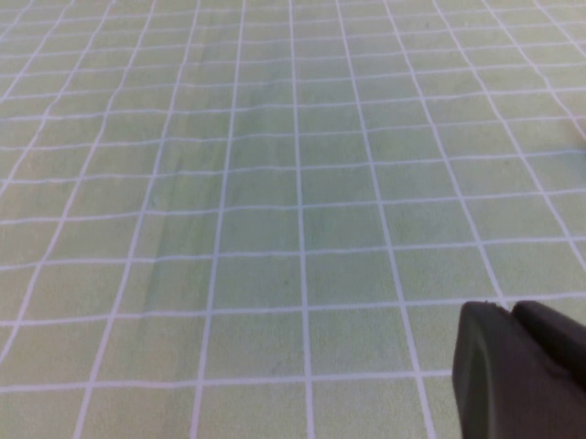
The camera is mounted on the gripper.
<question>When you look at this photo, can you tell me which of the two, point (x=70, y=251) or point (x=363, y=64), is positioned farther away from the camera that took it?</question>
<answer>Point (x=363, y=64) lies farther out.</answer>
<question>Estimate depth: point (x=548, y=90).</question>
<answer>About 48.5cm.</answer>
<question>I need to know: is point (x=140, y=334) over 12cm from the camera?</question>
<answer>Yes</answer>
<question>depth from camera for point (x=208, y=160)</question>
<answer>It's 40.8cm away.</answer>
<question>Give the depth of point (x=157, y=158) relative to the camera.</question>
<answer>It's 40.9cm away.</answer>
<question>What's the camera depth reading for point (x=504, y=182)?</question>
<answer>39.3cm from the camera.</answer>
